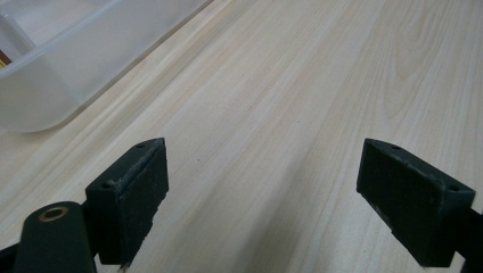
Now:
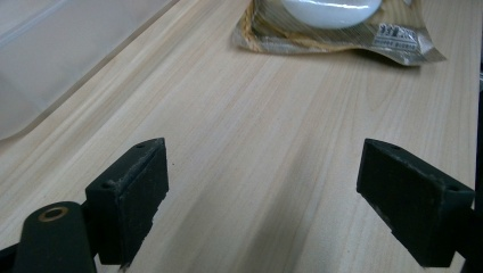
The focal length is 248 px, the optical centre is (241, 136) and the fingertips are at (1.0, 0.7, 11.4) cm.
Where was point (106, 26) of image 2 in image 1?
[141, 29]
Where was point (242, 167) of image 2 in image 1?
[263, 166]
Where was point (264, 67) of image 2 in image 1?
[285, 73]
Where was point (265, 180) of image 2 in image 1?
[285, 179]
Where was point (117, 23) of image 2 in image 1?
[151, 26]
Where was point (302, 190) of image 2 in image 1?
[320, 191]
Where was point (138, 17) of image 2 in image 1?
[168, 21]
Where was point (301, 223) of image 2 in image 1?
[318, 223]
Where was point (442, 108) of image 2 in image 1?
[459, 119]
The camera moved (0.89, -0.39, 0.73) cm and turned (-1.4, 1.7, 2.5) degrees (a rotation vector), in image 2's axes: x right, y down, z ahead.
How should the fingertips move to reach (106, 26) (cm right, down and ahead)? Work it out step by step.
In image 1: (141, 29)
Lens distortion: small
Corrected for the turn = (141, 29) rotated by (1.4, -1.7, -2.5) degrees = (126, 25)
Parallax in x = 126 - 106 = 20 px
Pixels from centre = 126 - 241 = -115 px
Depth = (focal length · move right - pixels from centre · move ahead) / parallax = (248 · 0.89 - (-115) · 0.73) / 20 = (220.72 - (-83.95)) / 20 = 304.67 / 20 = 15.2 cm
Right of the camera = (x - centre x) · depth / focal length = (106 - 241) · 15.2 / 248 = -8.3 cm
Down from the camera = (y - centre y) · depth / focal length = (26 - 136) · 15.2 / 248 = -6.7 cm
From the fingertips = (right, down, depth) - fingertips = (-8.3, -6.7, 15.2) - (1.0, 0.7, 11.4) = (-9.3, -7.4, 3.8) cm
Between the fingers? no
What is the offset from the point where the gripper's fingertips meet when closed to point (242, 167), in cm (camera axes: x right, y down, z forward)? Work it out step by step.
In image 1: (263, 166)
Lens distortion: small
Corrected for the turn = (263, 166) rotated by (1.4, -1.7, -2.5) degrees = (257, 159)
Parallax in x = 257 - 242 = 15 px
Pixels from centre = 257 - 241 = 16 px
Depth = (focal length · move right - pixels from centre · move ahead) / parallax = (248 · 0.89 - 16 · 0.73) / 15 = (220.72 - 11.68) / 15 = 209.04 / 15 = 13.9 cm
Right of the camera = (x - centre x) · depth / focal length = (242 - 241) · 13.9 / 248 = 0.1 cm
Down from the camera = (y - centre y) · depth / focal length = (167 - 136) · 13.9 / 248 = 1.7 cm
From the fingertips = (right, down, depth) - fingertips = (0.1, 1.7, 13.9) - (1.0, 0.7, 11.4) = (-0.9, 1.0, 2.5) cm
Between the fingers? no
